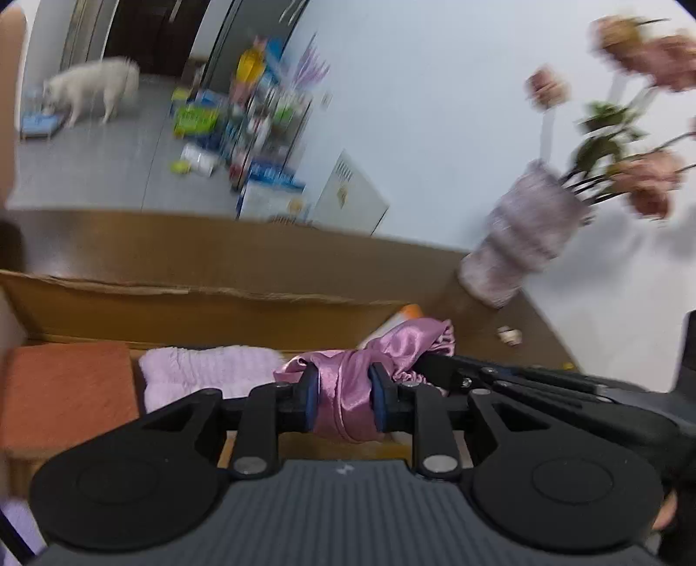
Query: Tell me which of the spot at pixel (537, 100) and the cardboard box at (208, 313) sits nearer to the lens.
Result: The cardboard box at (208, 313).
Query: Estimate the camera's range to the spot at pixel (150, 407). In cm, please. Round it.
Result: 15 cm.
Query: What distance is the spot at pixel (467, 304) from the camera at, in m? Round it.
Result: 0.48 m.
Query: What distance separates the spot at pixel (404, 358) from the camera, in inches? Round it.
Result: 7 in.
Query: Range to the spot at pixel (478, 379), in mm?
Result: 129 mm.
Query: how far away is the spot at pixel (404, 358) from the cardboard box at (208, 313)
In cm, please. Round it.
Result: 13 cm.
